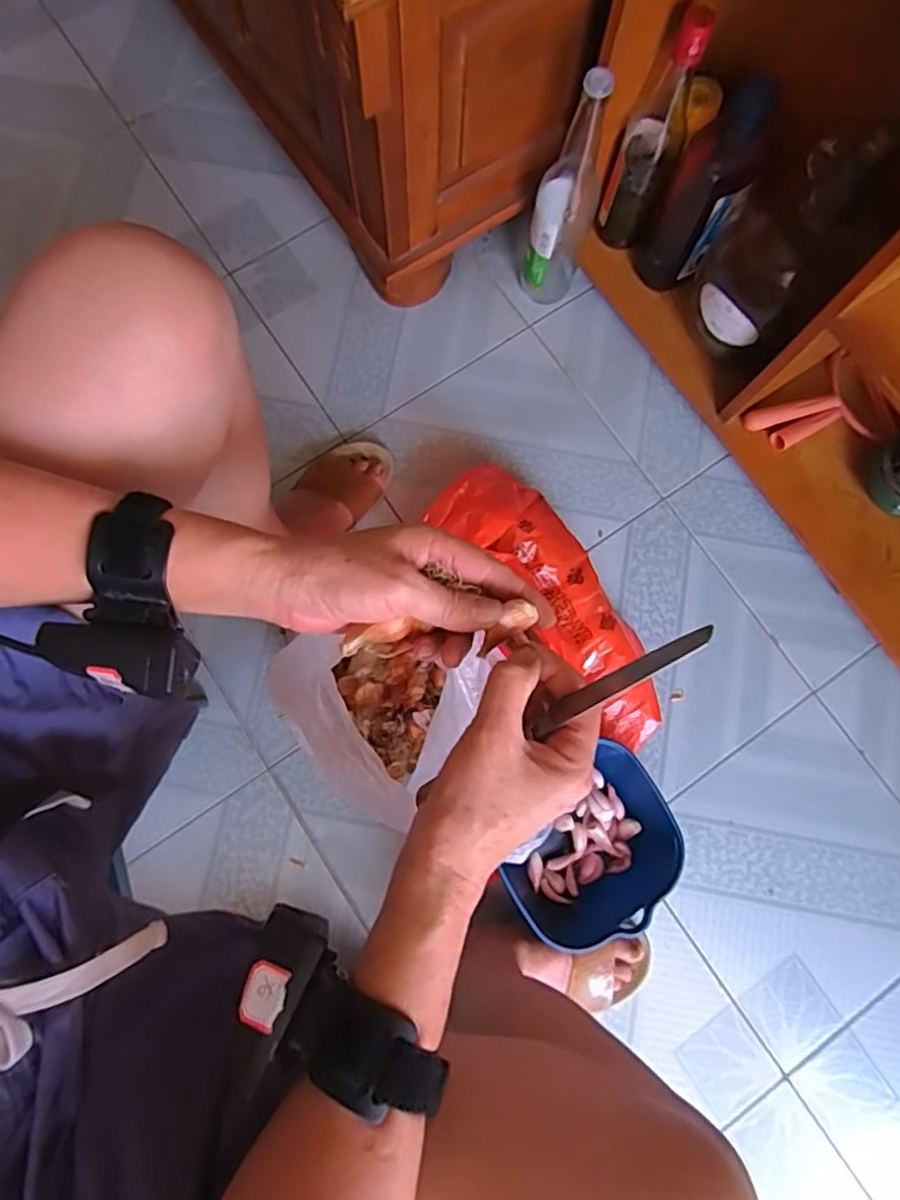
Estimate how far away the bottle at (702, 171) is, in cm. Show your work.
Edges: (768, 80), (651, 288)
Actual size: about 26.5 cm
Size in the image = sqrt((768 - 651)^2 + (288 - 80)^2) = 239 px
Focal length: about 630 px
Depth = focal length * actual size / size in the image = 630 * 26.5 / 239 = 69.9 cm
